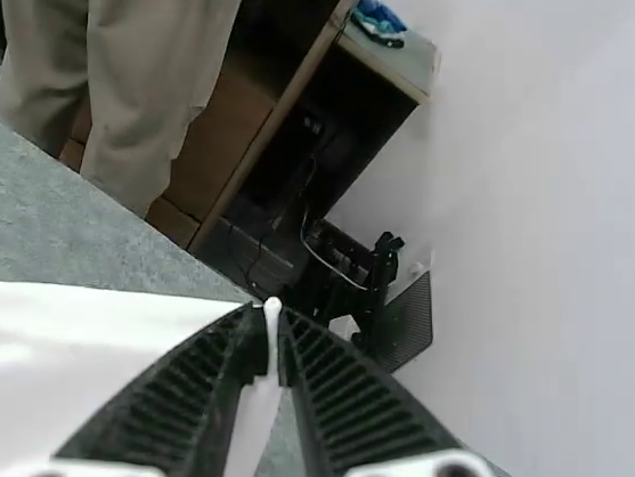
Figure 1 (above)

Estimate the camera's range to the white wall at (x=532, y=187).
987 millimetres.

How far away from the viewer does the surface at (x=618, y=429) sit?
644 millimetres.

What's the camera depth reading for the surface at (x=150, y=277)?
450 millimetres.

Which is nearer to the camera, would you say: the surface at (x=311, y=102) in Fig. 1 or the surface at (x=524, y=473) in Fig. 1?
The surface at (x=524, y=473) in Fig. 1.

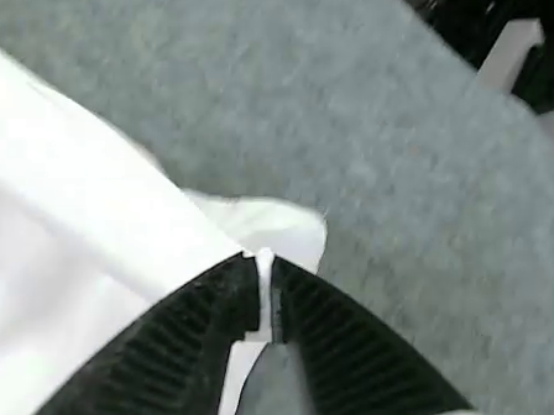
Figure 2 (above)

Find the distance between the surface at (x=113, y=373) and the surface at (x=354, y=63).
255 millimetres.

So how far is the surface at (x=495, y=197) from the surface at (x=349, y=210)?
99 millimetres.

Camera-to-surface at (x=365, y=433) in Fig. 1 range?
88 millimetres.

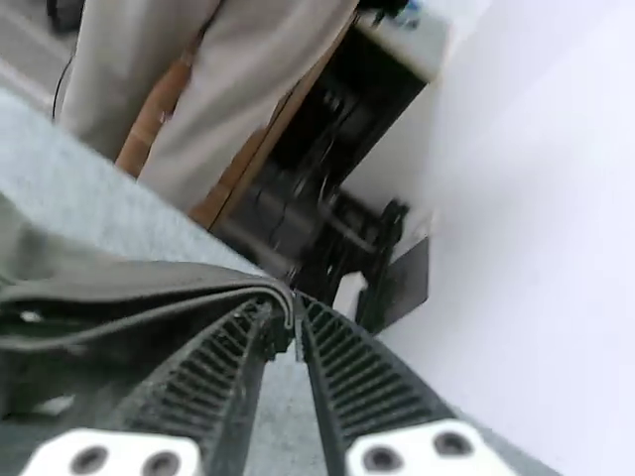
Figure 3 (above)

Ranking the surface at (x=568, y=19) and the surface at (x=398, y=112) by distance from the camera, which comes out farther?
The surface at (x=398, y=112).

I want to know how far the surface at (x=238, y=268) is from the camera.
498 millimetres.

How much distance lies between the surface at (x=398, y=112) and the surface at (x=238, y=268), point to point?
962 millimetres.

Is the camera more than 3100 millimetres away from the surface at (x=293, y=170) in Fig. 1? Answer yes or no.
No.

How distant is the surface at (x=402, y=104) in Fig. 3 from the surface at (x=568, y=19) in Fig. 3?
432 millimetres.

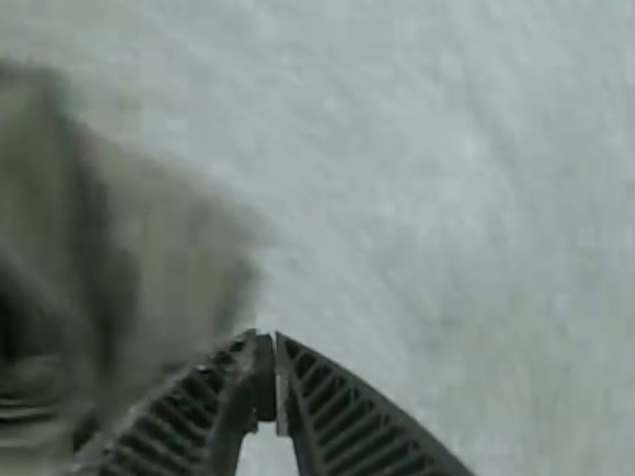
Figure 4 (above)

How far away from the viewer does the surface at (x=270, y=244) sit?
236 millimetres.

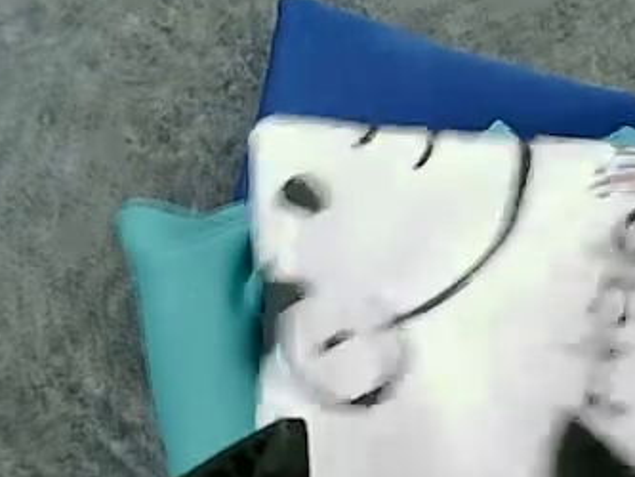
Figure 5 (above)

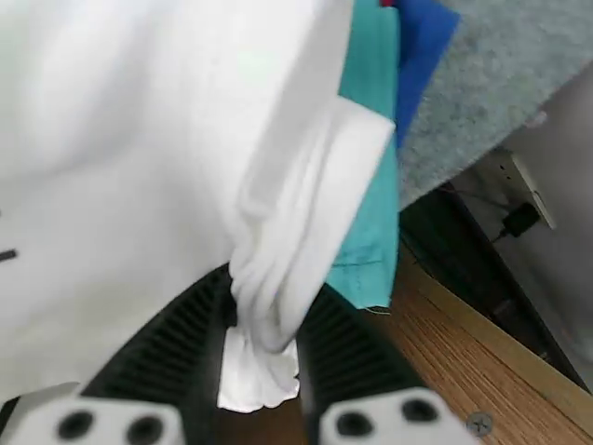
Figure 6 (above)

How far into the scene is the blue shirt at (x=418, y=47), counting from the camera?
215 millimetres.

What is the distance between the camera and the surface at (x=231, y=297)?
120 millimetres.

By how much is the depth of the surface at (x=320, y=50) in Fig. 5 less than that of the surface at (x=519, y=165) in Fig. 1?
810 millimetres.

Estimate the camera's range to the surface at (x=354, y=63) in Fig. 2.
312 millimetres.

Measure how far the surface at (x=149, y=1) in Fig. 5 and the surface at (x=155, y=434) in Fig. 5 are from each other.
115 millimetres.

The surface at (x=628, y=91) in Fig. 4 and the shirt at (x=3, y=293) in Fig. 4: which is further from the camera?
The surface at (x=628, y=91) in Fig. 4.

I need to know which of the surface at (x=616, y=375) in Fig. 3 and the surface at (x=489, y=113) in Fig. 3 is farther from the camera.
The surface at (x=489, y=113) in Fig. 3.

